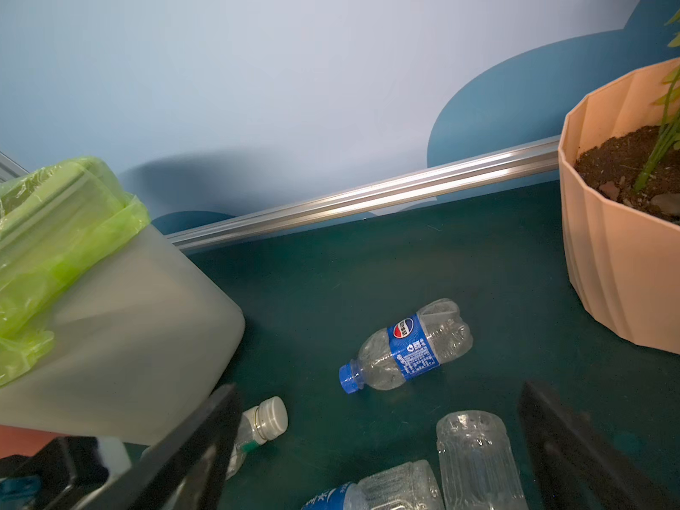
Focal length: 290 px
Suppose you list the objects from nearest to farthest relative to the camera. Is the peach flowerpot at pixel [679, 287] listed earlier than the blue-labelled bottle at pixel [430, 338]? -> Yes
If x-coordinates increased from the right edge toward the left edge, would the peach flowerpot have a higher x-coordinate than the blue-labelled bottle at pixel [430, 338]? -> No
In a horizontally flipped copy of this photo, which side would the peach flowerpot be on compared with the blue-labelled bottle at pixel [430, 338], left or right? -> Left
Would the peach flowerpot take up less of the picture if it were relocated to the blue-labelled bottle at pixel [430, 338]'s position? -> Yes
